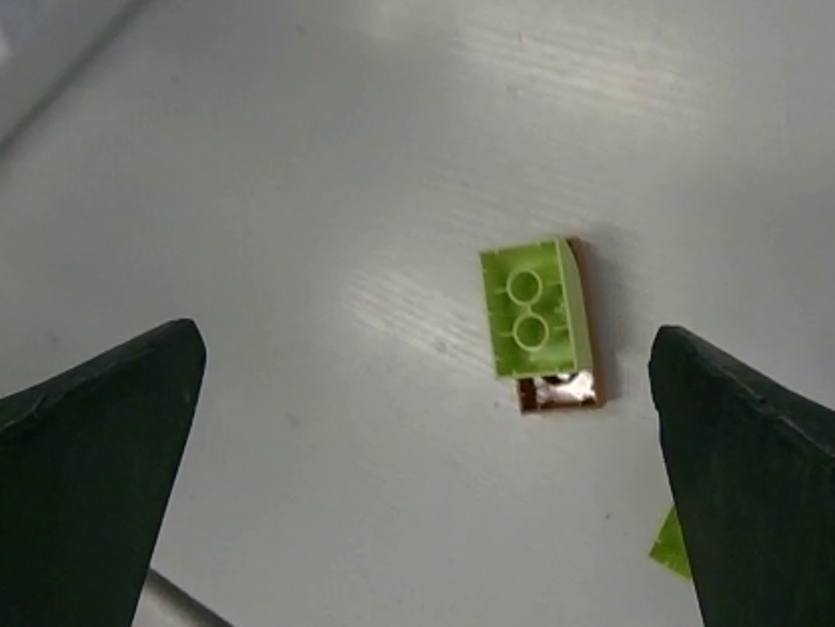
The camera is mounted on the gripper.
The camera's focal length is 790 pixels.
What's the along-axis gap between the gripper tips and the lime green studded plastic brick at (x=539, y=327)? Still 3.0 inches.
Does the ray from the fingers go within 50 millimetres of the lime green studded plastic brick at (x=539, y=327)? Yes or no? No
